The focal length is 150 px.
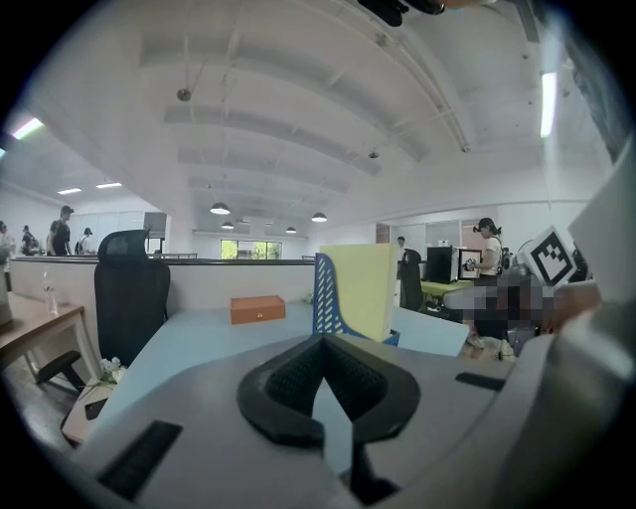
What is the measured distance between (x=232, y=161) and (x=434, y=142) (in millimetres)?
4868

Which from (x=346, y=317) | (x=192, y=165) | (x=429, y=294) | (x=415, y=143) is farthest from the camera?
(x=192, y=165)

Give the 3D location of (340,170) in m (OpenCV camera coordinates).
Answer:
(0.543, -2.454, 3.907)

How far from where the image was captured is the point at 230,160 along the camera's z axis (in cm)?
317.9

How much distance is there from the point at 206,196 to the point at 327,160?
4330 millimetres

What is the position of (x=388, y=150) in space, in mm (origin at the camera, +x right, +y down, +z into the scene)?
(1551, -2468, 2892)

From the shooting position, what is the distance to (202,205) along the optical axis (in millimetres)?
4661

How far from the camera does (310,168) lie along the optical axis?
382.0 cm

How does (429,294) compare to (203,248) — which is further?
(203,248)

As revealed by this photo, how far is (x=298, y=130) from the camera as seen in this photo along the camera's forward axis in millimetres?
2616

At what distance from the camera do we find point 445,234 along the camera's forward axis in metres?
3.577

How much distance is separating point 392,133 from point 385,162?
1.051m

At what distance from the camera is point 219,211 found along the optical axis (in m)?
3.476

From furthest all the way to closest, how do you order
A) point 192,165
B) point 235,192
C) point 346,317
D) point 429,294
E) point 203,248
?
point 203,248 > point 235,192 > point 192,165 > point 429,294 > point 346,317

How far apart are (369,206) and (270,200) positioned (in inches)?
134.77

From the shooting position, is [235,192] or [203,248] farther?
[203,248]

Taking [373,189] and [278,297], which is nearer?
[278,297]

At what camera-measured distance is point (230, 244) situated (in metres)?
5.143

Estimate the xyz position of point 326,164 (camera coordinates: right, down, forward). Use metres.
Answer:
(0.139, -2.484, 3.666)

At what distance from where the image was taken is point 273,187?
4523 millimetres

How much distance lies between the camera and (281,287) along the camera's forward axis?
85.1 cm

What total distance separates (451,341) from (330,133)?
12.293 ft

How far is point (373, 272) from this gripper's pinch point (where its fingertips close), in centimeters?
21.3

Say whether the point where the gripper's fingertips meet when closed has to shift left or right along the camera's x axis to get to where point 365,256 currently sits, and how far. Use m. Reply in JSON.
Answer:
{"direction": "right", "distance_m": 0.086}

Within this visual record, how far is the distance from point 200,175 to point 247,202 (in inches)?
76.57

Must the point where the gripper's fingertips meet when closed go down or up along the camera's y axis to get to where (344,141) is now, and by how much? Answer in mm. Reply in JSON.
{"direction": "up", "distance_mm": 2658}

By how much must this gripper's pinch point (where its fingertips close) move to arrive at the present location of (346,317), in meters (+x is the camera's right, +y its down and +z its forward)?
(0.053, 0.096, 0.239)
